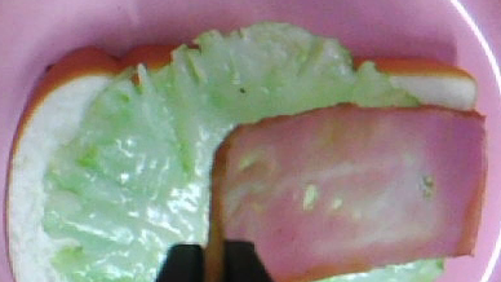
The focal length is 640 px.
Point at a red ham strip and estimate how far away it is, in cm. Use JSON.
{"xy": [345, 188], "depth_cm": 16.6}
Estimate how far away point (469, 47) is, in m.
0.188
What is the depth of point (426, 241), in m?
0.176
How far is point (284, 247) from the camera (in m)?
0.165
